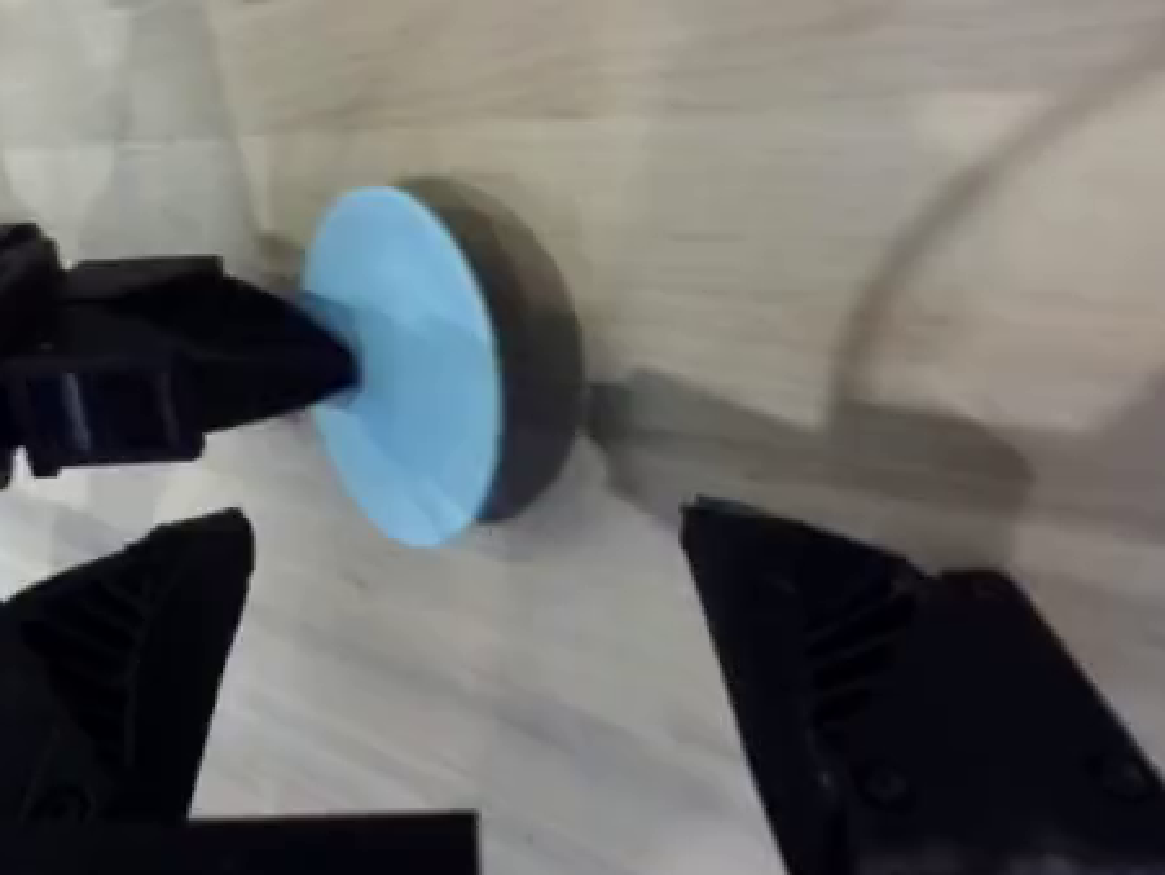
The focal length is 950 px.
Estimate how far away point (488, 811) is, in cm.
35.3
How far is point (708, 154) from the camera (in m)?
0.241
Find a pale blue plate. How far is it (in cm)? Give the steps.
Position in the image: (389, 286)
Opposite edges: (388, 190), (421, 545)
Apparent span = √((421 - 388)² + (545 - 190)²) = 357 px
True span ≈ 11.1 cm
Distance from the camera = focal length × true span / apparent span = 950 × 11.1 / 357 = 29.5 cm
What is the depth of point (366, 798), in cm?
40.0
